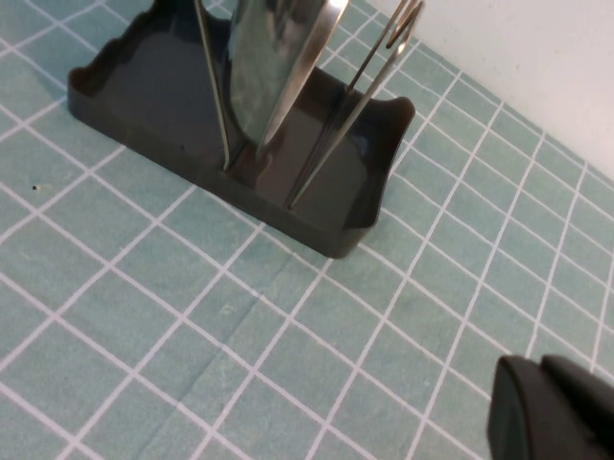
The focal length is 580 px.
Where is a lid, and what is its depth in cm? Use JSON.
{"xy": [273, 57], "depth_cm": 25.7}
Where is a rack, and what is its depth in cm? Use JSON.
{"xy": [144, 91], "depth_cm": 38.9}
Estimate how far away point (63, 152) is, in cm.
34.0
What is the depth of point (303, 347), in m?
0.33
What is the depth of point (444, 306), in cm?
38.8
